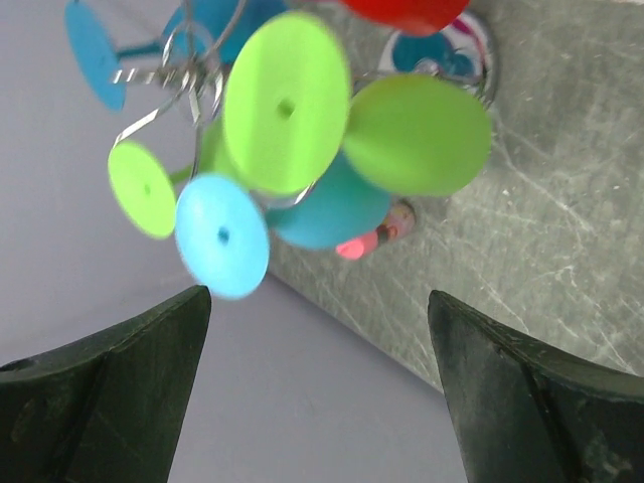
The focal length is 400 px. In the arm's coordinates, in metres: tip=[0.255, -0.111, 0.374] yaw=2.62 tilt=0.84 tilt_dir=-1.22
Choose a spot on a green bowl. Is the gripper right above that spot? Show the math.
Green bowl: pixel (418, 136)
Where the gripper would land: (556, 165)
Offset right in the image ≈ -0.022 m
Offset up in the image ≈ 0.048 m
Image right, in the arm's axes = (cos(yaw), sin(yaw)) = (cos(2.62), sin(2.62)) = (-0.867, 0.498)
Image up, in the arm's axes = (-sin(yaw), cos(yaw)) = (-0.498, -0.867)
Move = offset right × image right + offset up × image up = -0.022 × (-0.867, 0.498) + 0.048 × (-0.498, -0.867) = (-0.005, -0.053) m
Target = tip + move = (0.255, -0.111) + (-0.005, -0.053) = (0.250, -0.164) m
Distance to move = √((-0.005)² + (-0.053)²) = 0.053 m
Lined up (within 0.02 m)? 0.053 ≥ 0.02, so no
